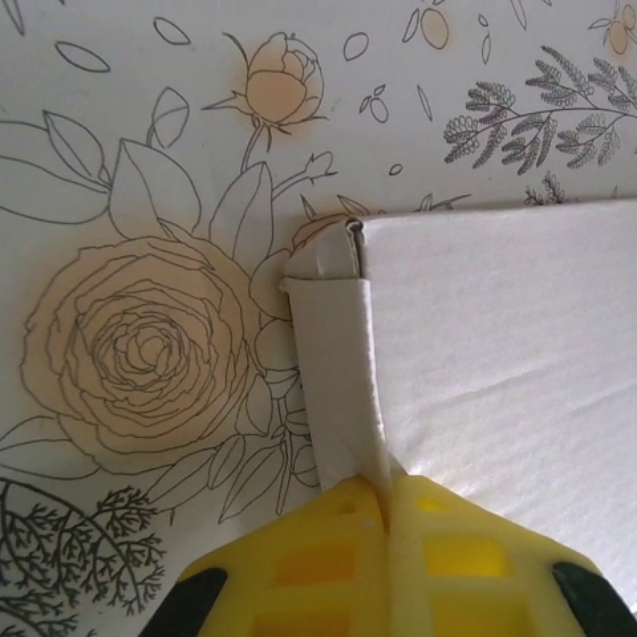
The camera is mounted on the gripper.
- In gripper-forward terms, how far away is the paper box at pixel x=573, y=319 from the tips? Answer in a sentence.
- The forward offset of the paper box at pixel x=573, y=319 from the gripper's fingertips along the gripper's pointing direction is 38 millimeters.
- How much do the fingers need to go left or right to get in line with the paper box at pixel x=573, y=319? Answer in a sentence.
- For the fingers to line up with the paper box at pixel x=573, y=319, the hand should shift 43 millimeters to the right.
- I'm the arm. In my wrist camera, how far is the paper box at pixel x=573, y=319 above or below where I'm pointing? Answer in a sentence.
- In the eye-in-hand camera, the up/down gap between the gripper's aim and the paper box at pixel x=573, y=319 is 20 millimeters up.
